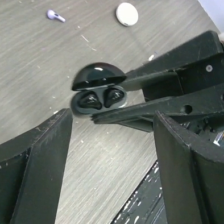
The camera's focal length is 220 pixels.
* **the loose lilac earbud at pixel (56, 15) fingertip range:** 30 cm
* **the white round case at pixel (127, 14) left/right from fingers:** right: 3 cm
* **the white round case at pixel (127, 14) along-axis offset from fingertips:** 34 cm
